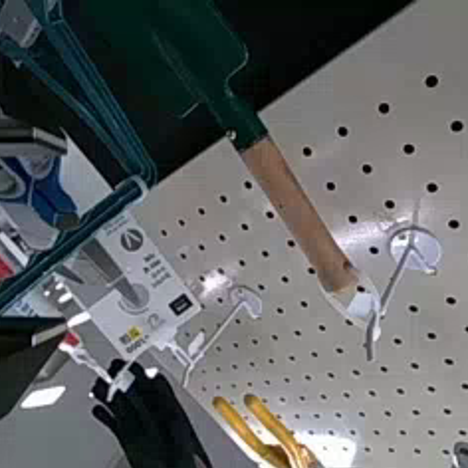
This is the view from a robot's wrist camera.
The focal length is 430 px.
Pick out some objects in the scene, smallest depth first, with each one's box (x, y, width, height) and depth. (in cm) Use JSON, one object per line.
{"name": "green garden trowel", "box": [81, 0, 278, 295], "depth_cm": 18.8}
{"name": "white metal pegboard hook", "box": [365, 226, 77, 135], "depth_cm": 28.4}
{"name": "white product tag", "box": [89, 212, 111, 149], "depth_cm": 32.8}
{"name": "white metal pegboard hook", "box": [59, 331, 76, 72], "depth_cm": 39.8}
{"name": "white metal pegboard hook", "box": [163, 286, 101, 103], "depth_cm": 39.9}

